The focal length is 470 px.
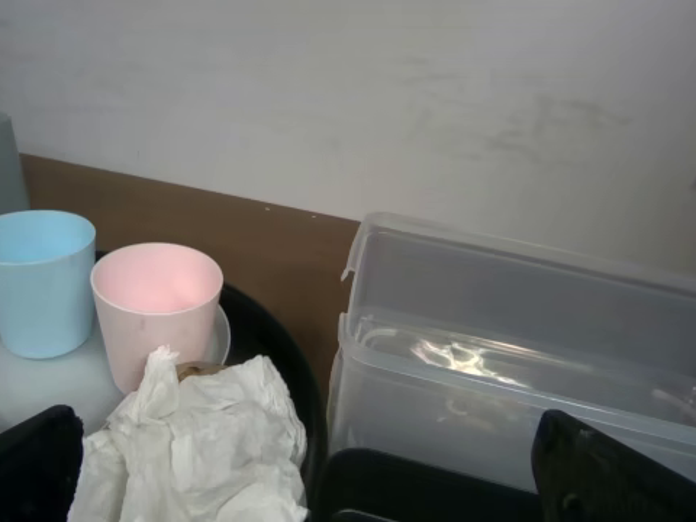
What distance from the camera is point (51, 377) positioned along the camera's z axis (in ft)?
0.978

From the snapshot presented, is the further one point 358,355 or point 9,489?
point 358,355

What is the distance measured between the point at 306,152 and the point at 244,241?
15.0cm

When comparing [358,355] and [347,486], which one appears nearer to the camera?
[358,355]

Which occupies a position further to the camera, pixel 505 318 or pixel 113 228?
pixel 113 228

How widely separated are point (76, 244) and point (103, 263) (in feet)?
0.252

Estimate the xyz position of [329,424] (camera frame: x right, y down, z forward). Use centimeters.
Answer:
(-1.2, 10.4, 30.0)

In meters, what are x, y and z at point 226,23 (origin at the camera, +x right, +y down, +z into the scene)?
(-0.141, -0.276, 0.535)

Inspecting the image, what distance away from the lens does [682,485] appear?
0.222 feet

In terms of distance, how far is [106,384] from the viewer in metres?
0.303

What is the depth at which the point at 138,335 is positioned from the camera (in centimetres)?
25.1

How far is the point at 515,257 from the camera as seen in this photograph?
386mm

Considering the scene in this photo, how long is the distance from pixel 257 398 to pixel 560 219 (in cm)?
48.0

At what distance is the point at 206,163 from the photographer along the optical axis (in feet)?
2.024

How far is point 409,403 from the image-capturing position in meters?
0.238

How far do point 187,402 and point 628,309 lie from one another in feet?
1.129

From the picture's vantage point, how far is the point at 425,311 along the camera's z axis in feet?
1.390
